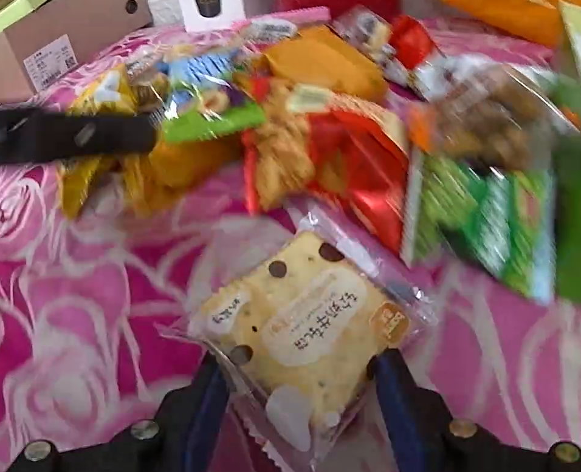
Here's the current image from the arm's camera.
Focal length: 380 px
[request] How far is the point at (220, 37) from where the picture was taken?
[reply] Approx. 36 cm.
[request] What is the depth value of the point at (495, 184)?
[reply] Approx. 14 cm.
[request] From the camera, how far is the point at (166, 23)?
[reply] Approx. 54 cm.
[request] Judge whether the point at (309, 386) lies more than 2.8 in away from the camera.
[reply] Yes.
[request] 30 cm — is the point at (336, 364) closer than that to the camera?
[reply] Yes.
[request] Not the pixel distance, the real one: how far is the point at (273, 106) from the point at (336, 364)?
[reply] Approx. 12 cm.
